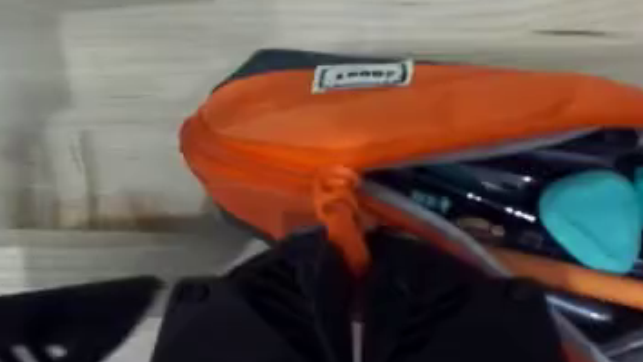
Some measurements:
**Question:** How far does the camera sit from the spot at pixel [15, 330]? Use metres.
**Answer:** That's 0.174 metres.

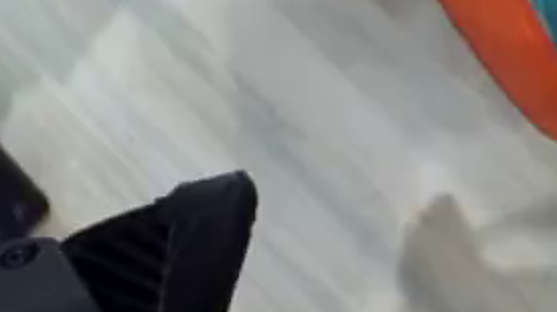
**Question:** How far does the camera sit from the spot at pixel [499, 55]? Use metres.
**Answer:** That's 0.371 metres.

